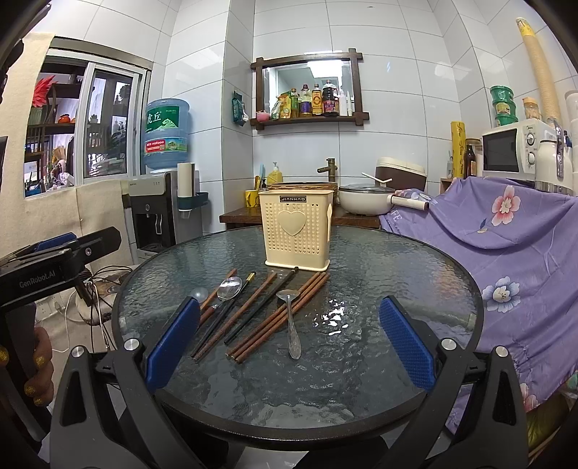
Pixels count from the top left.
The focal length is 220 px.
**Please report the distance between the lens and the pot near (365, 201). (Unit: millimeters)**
931 millimeters from the camera.

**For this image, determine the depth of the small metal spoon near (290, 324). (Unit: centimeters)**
Roughly 27.0 centimeters from the viewpoint.

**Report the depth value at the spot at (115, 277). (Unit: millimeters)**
The camera is 595 millimeters from the spot at (115, 277).

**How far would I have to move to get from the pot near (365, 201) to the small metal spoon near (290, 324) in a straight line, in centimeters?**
Looks like 78.4 centimeters.

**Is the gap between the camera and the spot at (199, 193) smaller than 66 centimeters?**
nope

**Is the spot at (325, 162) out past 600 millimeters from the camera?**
yep

